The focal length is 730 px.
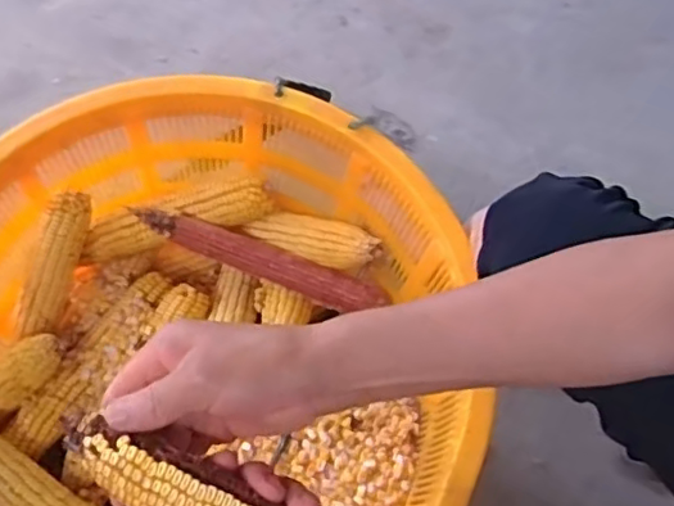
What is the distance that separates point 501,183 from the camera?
99.1cm

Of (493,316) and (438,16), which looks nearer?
(493,316)

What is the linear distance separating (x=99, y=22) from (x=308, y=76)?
33.3 cm

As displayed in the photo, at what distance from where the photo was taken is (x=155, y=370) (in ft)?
1.259

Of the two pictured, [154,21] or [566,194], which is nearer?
[566,194]

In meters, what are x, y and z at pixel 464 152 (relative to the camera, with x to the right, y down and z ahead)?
(0.174, -0.139, 1.013)

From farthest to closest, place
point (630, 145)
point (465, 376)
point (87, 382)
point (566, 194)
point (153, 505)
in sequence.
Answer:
point (630, 145) > point (87, 382) > point (566, 194) > point (465, 376) > point (153, 505)

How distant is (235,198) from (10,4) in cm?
63.6

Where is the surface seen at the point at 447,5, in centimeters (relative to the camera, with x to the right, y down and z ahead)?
(17.2, -38.7, 115.2)

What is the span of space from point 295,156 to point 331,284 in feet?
0.418

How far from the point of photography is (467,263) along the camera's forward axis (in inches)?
23.55

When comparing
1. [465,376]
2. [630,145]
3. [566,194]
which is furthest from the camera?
[630,145]

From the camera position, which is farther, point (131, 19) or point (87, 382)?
point (131, 19)

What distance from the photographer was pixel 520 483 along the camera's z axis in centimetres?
85.8

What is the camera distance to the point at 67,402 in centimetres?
63.9

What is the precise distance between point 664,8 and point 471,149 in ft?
1.541

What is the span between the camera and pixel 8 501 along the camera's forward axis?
572 millimetres

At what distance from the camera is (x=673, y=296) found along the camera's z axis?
369 millimetres

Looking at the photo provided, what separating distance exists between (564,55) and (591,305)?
2.814ft

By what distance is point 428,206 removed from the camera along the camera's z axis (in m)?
0.618

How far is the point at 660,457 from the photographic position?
53.1 cm

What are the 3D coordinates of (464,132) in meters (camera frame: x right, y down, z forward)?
(0.178, -0.169, 1.037)

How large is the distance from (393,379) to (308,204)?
0.377 metres
